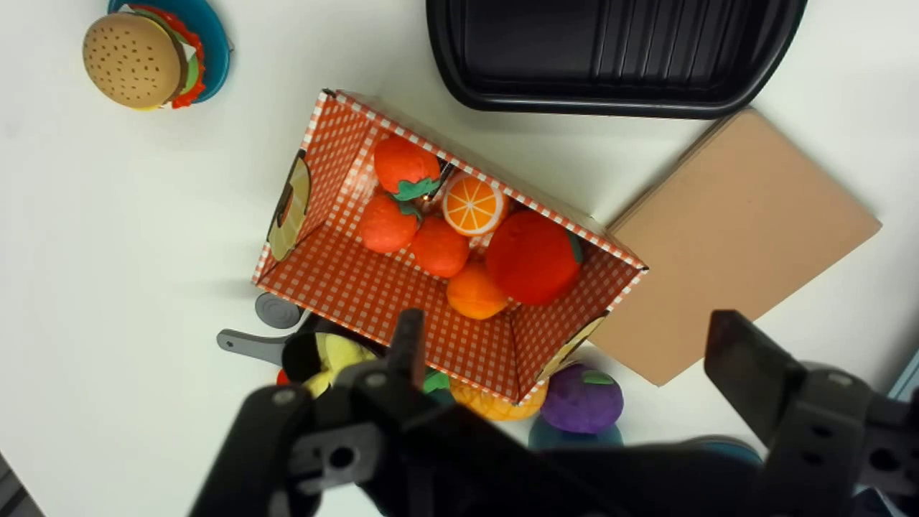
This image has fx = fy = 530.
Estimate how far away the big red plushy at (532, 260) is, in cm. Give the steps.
Physical size ≈ 7.7 cm
Edges: (492, 237), (573, 284)
Apparent size = √((573 - 492)² + (284 - 237)²) = 94 px
Distance = focal length × physical size / apparent size = 530 × 7.7 / 94 = 43.4 cm
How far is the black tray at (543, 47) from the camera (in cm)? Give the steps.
Physical size ≈ 25.0 cm
Edges: (435, 60), (782, 60)
Apparent size = 782 - 435 = 347 px
Distance = focal length × physical size / apparent size = 530 × 25.0 / 347 = 38.2 cm
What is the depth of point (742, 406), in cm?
14.0
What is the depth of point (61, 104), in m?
0.468
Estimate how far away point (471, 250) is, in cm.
49.9
